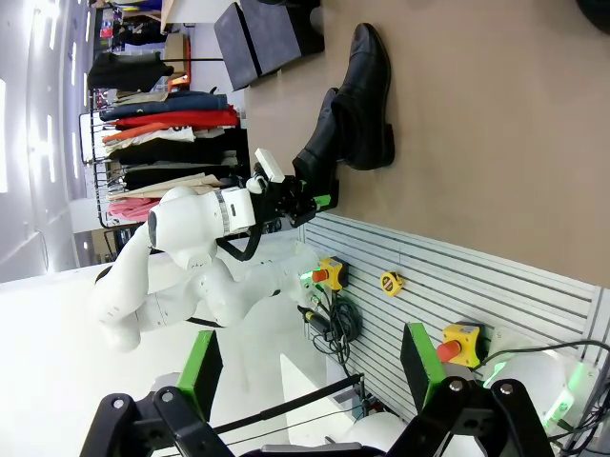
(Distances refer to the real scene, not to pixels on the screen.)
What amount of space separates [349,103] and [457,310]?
0.485 meters

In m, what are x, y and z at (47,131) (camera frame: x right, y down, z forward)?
(-3.810, -1.508, 3.916)

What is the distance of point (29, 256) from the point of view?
3.434 m

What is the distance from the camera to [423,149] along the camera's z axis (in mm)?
532

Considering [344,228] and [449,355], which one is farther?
[344,228]

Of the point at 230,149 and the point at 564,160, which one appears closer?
the point at 564,160

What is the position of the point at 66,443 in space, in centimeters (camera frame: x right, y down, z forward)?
(-126.6, 110.6, 125.7)

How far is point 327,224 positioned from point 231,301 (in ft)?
1.260

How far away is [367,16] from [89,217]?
633.2 centimetres

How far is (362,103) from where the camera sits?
1.747 feet

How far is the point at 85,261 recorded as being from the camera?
5668 mm

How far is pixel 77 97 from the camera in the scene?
15.878 feet

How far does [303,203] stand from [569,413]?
659 millimetres

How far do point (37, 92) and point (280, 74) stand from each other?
4.718 metres

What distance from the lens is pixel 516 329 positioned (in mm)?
555

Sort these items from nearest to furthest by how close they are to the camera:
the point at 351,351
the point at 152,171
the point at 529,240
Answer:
the point at 529,240 → the point at 351,351 → the point at 152,171

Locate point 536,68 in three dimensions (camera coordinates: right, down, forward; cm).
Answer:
(28.8, -20.8, 32.8)

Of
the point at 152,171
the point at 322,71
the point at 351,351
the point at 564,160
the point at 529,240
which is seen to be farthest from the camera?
the point at 152,171

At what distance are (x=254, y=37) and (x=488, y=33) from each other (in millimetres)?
630

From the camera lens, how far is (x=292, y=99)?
86.8 centimetres

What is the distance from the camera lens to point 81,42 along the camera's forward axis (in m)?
4.563

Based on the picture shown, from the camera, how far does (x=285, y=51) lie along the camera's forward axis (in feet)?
2.364

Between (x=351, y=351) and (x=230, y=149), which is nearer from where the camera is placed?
(x=351, y=351)
